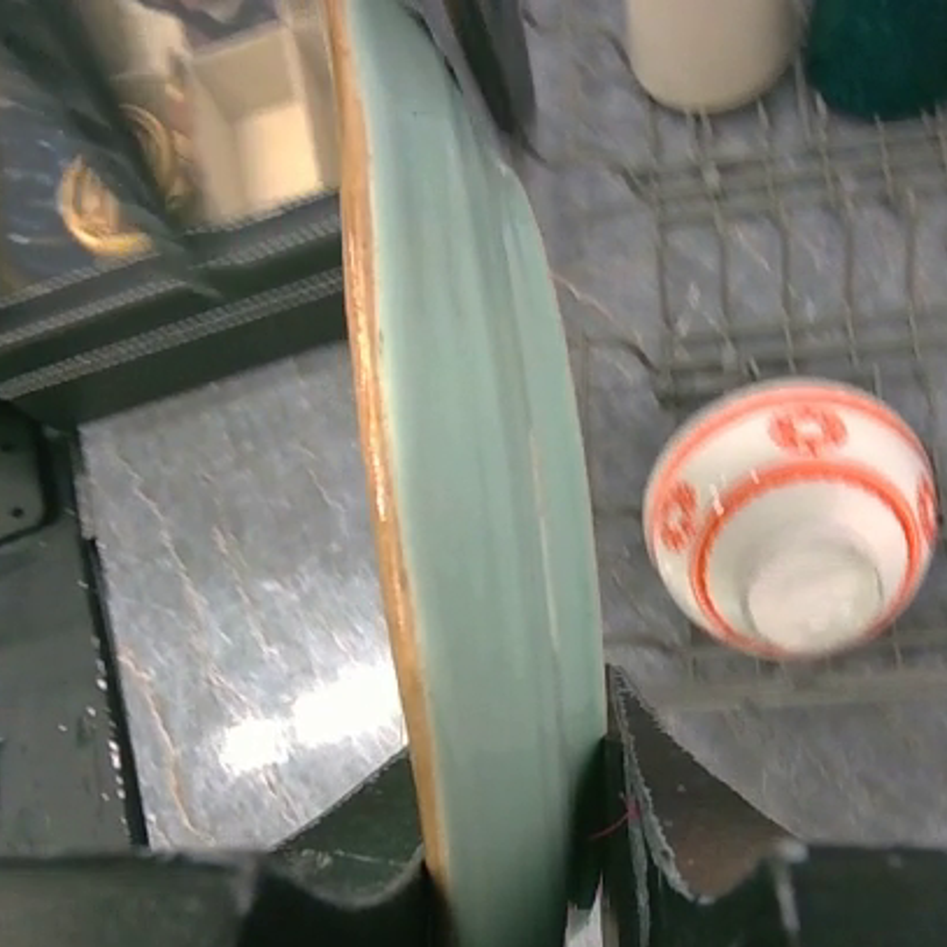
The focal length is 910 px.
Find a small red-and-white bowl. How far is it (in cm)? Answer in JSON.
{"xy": [789, 506], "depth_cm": 31.5}
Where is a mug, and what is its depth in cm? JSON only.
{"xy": [883, 59], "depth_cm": 42.5}
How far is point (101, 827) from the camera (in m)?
0.42
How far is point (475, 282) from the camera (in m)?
0.08
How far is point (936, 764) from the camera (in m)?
0.38
